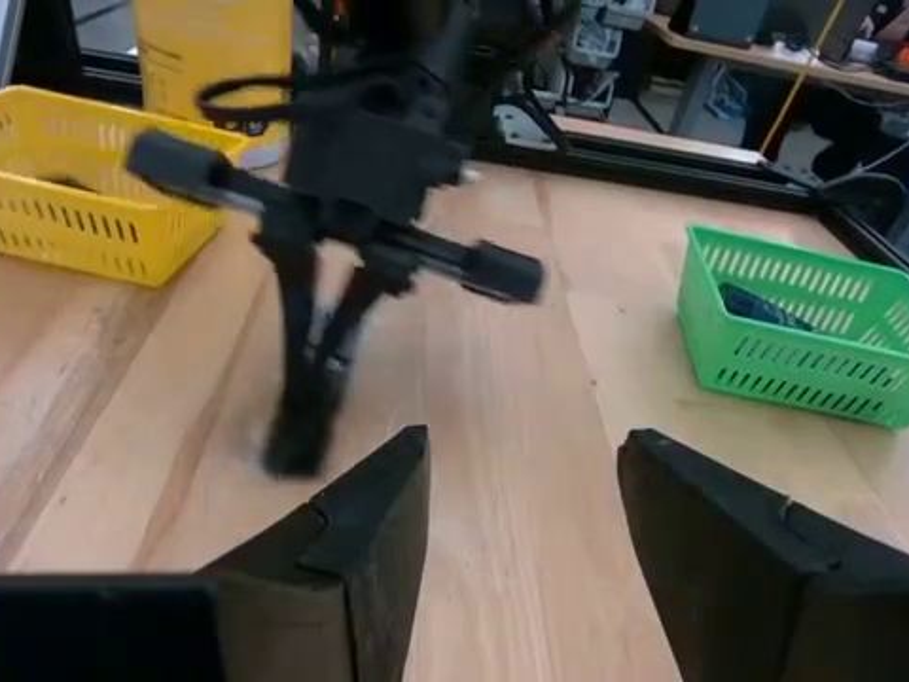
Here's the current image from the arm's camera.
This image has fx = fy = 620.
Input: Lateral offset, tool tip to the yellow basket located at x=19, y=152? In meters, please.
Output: left: 0.295 m
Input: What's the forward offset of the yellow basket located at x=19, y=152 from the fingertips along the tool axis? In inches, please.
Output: 12.2 in
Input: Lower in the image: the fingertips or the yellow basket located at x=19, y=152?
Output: the fingertips
